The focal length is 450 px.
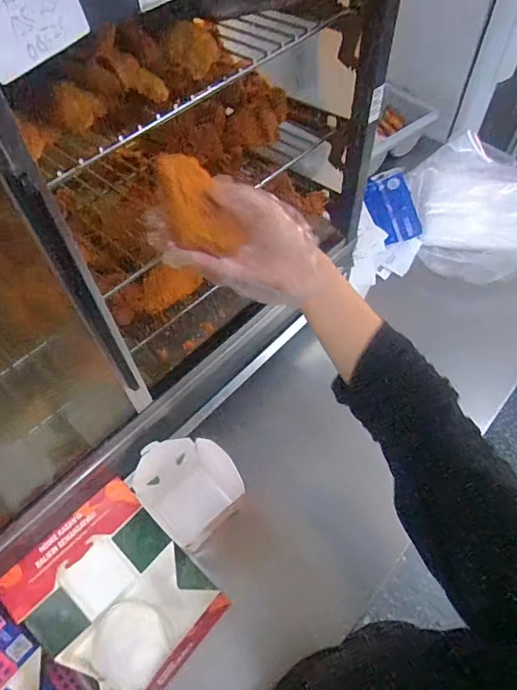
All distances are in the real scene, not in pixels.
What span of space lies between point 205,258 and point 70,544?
37.9cm

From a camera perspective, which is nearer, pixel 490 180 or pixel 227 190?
pixel 227 190

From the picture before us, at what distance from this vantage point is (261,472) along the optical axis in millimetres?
724

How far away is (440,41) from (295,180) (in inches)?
22.12

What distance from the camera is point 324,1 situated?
484 mm

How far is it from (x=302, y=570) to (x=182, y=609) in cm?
19.9

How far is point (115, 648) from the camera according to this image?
52.4 centimetres

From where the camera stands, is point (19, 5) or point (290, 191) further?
point (290, 191)

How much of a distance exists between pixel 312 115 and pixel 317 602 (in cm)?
68.6

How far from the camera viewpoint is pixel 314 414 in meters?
0.727

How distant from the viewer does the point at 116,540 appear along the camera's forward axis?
0.549m

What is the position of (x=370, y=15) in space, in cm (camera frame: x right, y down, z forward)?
(11.6, -34.0, 46.7)

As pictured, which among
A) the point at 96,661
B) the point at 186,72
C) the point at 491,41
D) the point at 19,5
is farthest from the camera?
the point at 491,41

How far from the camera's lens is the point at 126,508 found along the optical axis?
55.5cm

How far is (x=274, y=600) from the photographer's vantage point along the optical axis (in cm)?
67.3

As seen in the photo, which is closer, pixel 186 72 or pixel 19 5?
pixel 19 5

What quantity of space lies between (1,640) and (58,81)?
0.566m

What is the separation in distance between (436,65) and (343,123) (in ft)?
1.884

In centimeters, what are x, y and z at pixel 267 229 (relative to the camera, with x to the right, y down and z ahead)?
(0.8, -10.6, 41.5)

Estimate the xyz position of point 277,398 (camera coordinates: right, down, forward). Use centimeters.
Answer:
(3.0, 8.6, 73.3)

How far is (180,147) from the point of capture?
1.776ft

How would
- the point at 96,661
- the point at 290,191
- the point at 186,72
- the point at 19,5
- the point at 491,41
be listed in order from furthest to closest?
the point at 491,41
the point at 290,191
the point at 96,661
the point at 186,72
the point at 19,5

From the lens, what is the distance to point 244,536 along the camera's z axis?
69.4cm
